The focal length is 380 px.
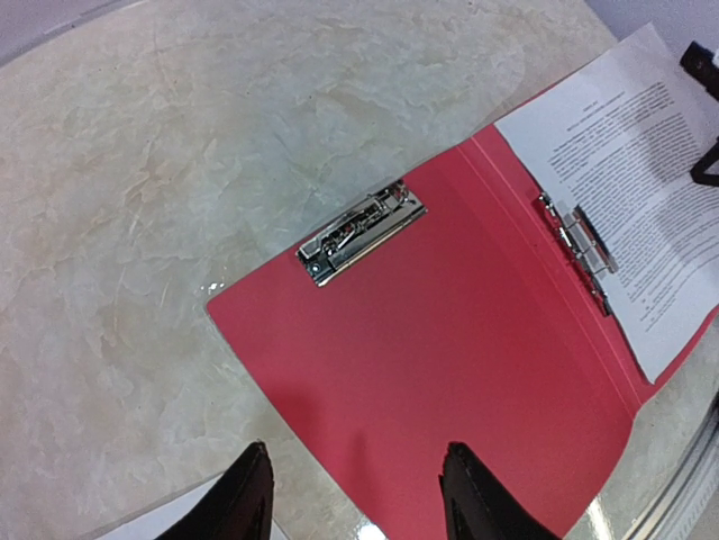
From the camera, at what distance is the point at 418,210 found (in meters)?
0.277

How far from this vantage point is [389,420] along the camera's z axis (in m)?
0.238

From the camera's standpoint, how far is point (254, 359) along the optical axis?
0.230 m

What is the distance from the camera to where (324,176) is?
0.898 feet

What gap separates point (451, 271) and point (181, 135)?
0.226 metres

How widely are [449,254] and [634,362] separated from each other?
8.82 inches

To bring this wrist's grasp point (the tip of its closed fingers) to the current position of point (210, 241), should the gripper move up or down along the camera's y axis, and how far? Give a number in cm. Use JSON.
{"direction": "up", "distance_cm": 6.8}

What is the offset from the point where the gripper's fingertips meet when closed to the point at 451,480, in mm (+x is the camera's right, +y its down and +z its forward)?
(24, 3, -7)

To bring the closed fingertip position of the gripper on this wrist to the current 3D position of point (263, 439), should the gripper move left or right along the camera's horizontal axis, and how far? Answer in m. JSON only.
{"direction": "left", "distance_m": 0.059}

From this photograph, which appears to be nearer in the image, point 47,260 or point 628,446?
point 47,260

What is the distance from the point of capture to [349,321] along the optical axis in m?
0.249

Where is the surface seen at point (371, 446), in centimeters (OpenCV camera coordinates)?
(1.0, 11.9, 23.1)

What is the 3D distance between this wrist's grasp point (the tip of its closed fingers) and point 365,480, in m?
0.160

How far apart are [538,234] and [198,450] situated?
309 millimetres

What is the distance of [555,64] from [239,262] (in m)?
0.434

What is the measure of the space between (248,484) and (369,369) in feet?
0.578

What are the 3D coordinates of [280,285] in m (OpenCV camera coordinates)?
(-0.049, 0.014, 0.245)

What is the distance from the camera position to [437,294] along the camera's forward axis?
0.267 meters

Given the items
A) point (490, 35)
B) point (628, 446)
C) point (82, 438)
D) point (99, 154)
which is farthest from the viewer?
point (490, 35)

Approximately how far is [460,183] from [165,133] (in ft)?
0.768

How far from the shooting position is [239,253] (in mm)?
246

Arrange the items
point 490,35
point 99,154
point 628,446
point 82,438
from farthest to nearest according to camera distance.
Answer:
point 490,35 → point 628,446 → point 99,154 → point 82,438

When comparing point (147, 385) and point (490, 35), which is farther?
point (490, 35)

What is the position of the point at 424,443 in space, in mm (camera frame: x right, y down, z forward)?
(46, 122, 238)

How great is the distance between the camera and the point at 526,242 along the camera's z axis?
11.75 inches

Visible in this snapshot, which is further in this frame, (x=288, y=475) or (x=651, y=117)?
(x=651, y=117)

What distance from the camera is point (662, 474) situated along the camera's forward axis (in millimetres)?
281
